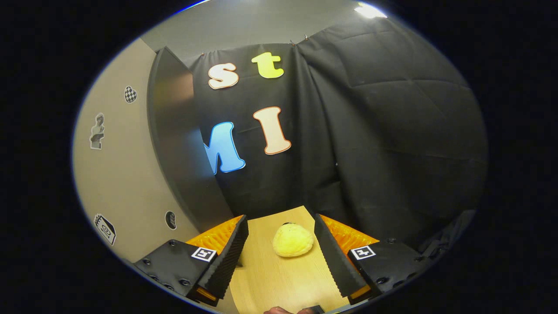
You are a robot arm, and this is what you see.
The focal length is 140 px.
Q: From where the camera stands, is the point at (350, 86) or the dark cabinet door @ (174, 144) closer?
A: the dark cabinet door @ (174, 144)
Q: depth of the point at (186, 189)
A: 30.1 centimeters
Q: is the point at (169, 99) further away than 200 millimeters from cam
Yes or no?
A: yes
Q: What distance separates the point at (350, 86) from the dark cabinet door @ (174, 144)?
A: 81.5 centimeters
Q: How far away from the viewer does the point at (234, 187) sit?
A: 78.0 centimeters
